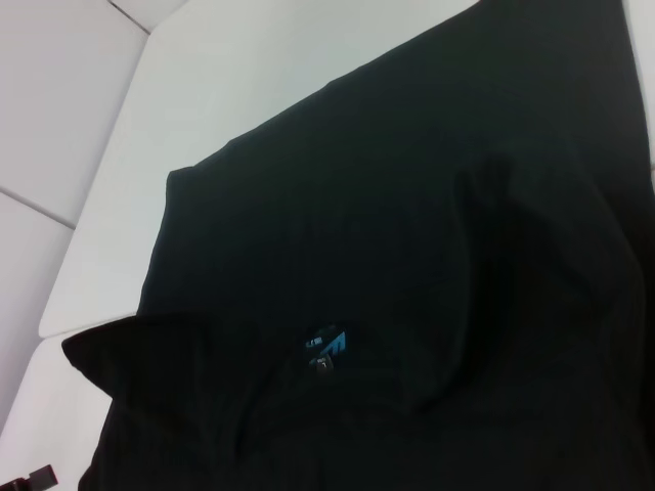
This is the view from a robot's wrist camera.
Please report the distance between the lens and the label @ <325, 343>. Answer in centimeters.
roughly 46.0 cm

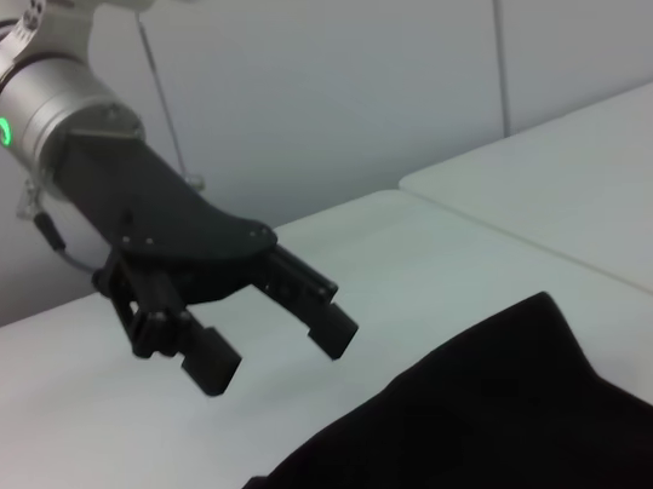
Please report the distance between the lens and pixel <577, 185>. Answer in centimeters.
roughly 72.7 cm

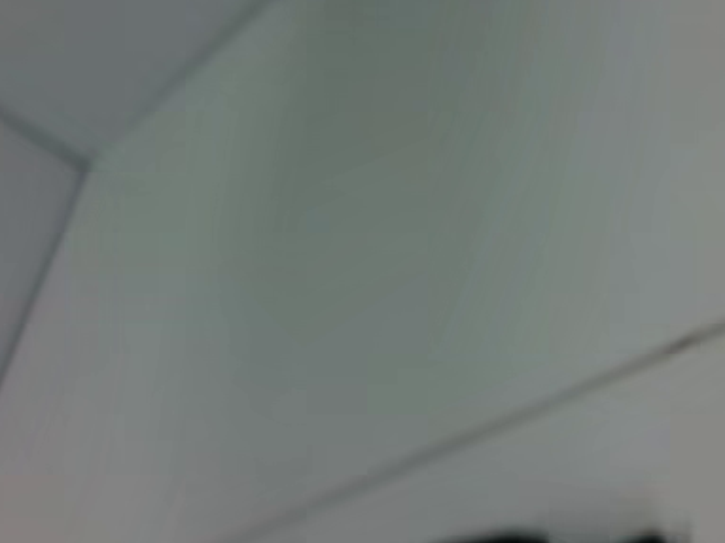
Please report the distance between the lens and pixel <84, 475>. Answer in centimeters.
roughly 77.6 cm

